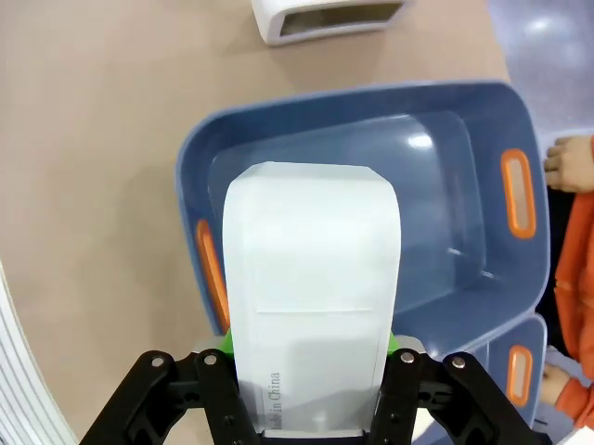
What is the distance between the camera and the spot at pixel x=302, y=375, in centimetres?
about 9.3 cm
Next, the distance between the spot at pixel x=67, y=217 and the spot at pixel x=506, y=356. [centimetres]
about 47.5 cm
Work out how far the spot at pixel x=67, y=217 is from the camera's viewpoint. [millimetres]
about 257 mm
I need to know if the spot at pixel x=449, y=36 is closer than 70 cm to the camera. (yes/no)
yes
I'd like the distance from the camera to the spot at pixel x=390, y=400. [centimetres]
about 8.3 cm
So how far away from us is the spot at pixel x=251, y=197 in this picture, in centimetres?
about 8.4 cm
